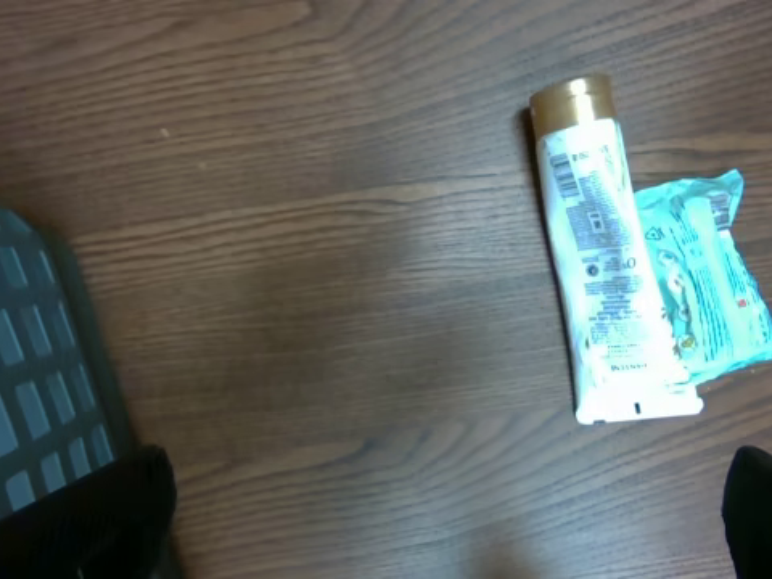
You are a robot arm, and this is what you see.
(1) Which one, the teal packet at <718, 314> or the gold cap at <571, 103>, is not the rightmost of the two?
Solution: the gold cap
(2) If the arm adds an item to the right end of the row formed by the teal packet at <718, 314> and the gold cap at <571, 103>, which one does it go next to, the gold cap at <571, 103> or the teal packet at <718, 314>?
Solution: the teal packet
